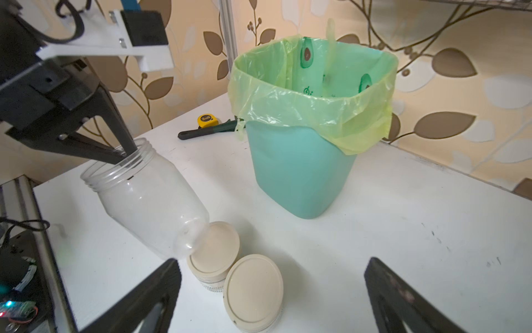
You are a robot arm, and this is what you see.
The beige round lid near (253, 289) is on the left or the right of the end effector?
I'm going with left.
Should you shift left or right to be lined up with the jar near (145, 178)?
That's left.
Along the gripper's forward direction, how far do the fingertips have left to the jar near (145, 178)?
It's 11.0 centimeters.
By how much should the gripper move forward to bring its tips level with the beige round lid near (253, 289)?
8.9 centimeters more.
